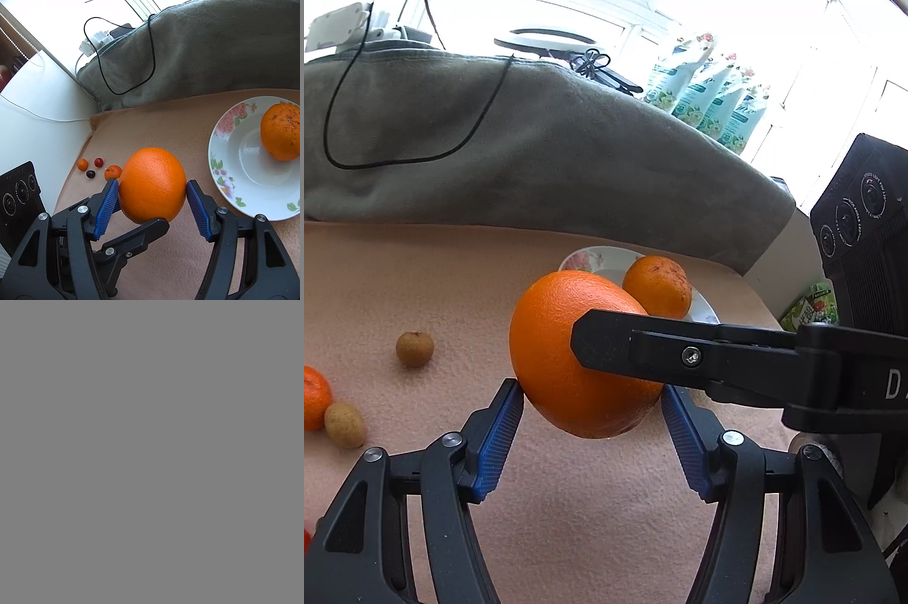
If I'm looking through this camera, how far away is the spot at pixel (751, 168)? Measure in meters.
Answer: It's 0.341 m away.
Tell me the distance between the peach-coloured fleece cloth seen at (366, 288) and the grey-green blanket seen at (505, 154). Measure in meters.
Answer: I'd say 0.172 m.
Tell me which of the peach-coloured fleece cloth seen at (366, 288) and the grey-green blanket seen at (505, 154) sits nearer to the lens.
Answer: The peach-coloured fleece cloth is closer to the camera.
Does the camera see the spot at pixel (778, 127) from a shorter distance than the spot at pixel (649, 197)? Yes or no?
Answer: no
